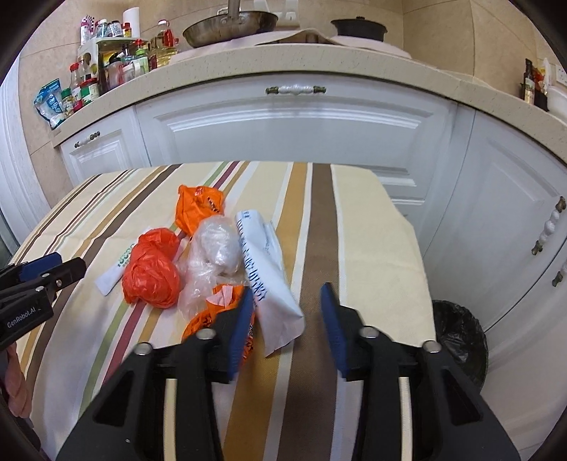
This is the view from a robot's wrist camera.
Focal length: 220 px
point (106, 277) z distance from camera: 6.5 inches.
point (389, 145) vs point (421, 195) farther: Point (421, 195).
camera-to-point (157, 121) distance: 15.8 inches.
